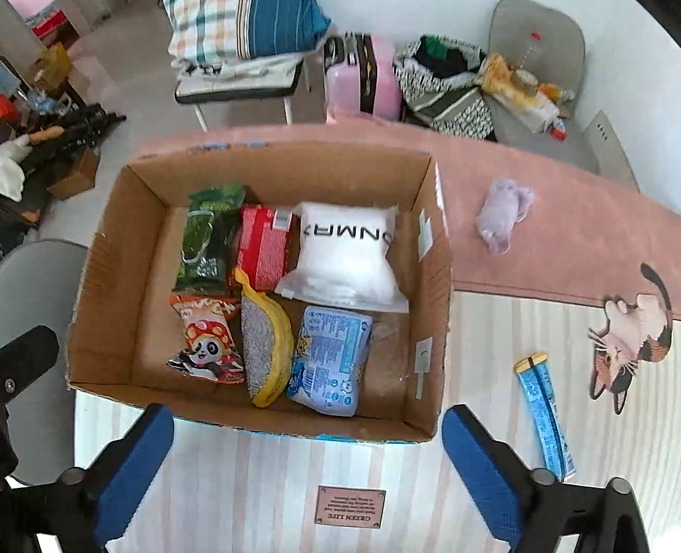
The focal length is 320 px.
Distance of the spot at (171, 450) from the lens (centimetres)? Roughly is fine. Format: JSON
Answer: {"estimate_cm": 29}
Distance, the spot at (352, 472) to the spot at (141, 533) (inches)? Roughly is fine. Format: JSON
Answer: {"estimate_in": 11}
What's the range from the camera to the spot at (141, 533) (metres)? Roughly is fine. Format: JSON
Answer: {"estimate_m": 0.25}
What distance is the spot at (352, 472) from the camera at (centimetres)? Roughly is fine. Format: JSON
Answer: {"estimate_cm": 29}
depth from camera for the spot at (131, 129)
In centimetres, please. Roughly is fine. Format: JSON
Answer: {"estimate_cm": 138}
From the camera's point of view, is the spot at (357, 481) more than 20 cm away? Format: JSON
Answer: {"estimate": true}
